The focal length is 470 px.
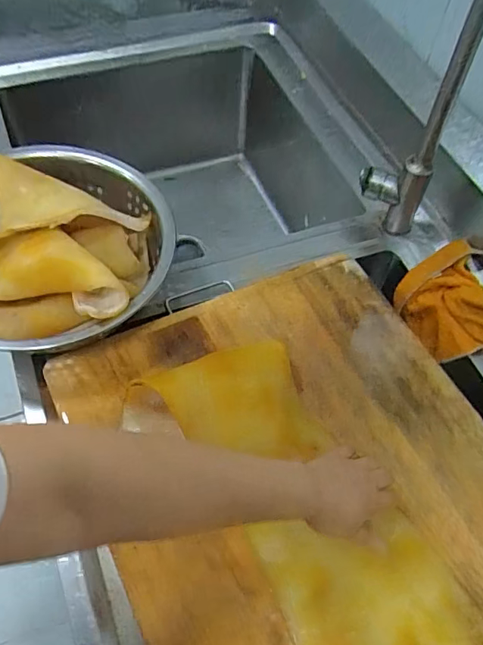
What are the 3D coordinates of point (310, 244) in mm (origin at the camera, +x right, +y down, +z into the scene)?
(104, -109, 752)

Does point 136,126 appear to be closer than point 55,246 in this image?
No

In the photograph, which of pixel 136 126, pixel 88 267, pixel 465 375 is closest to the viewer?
pixel 88 267

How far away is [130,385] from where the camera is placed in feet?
1.71

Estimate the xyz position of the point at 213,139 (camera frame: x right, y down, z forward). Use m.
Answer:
(-0.067, -0.404, 1.191)

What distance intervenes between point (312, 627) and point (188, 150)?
106.1 centimetres

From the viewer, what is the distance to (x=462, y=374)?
63.7 centimetres

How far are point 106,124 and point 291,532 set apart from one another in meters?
0.98

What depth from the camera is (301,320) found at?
63.0 cm

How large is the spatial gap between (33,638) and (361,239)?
1.05 metres

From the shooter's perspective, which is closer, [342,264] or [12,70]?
[342,264]

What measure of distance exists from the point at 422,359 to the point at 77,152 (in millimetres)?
547

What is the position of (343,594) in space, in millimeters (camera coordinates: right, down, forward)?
(100, 266, 415)

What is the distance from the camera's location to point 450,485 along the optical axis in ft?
1.63

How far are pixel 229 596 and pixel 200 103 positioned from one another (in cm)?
101.9

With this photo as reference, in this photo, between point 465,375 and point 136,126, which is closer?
point 465,375

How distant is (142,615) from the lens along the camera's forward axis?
410mm

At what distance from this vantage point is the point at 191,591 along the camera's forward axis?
16.58 inches

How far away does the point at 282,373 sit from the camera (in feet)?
1.76

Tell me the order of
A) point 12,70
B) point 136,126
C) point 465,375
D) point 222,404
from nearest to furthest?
point 222,404 → point 465,375 → point 12,70 → point 136,126

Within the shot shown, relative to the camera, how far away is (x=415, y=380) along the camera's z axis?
22.69 inches

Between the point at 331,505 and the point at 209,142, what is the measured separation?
3.254 ft

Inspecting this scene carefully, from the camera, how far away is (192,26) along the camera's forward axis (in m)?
1.12
